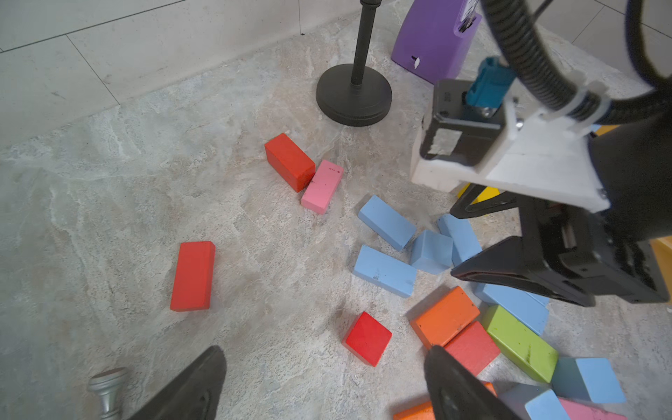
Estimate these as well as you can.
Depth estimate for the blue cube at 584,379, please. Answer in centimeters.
roughly 18.7 centimeters
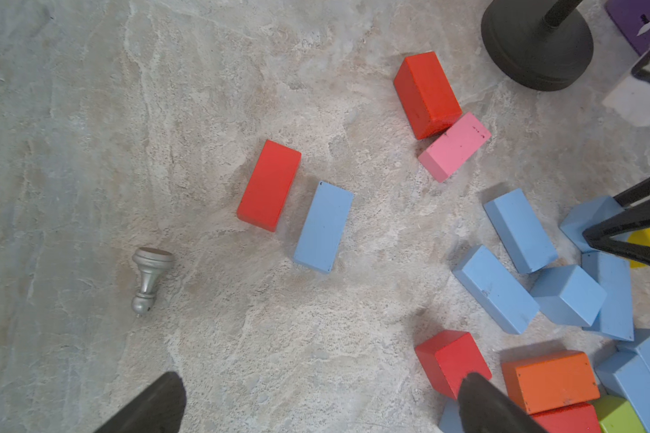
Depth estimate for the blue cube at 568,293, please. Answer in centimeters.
roughly 20.4 centimeters
